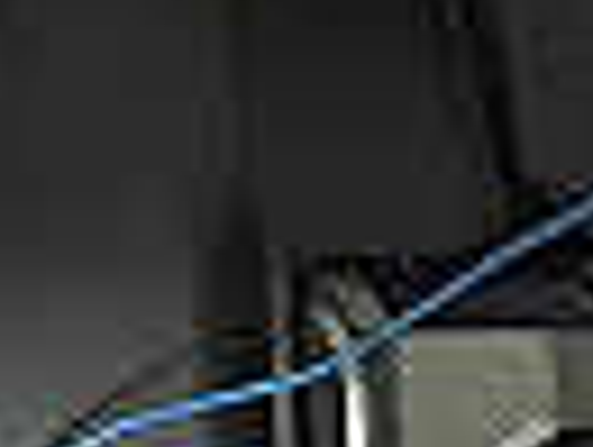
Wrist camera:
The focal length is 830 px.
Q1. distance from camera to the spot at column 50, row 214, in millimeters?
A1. 410 millimeters

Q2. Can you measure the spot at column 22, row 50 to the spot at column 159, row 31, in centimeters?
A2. 7.5 centimeters

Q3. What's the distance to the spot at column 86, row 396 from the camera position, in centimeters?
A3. 39.8 centimeters

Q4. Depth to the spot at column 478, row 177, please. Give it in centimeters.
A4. 55.2 centimeters

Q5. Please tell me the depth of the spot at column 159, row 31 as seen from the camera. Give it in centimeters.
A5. 44.5 centimeters

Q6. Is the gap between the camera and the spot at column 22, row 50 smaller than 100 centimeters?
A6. yes

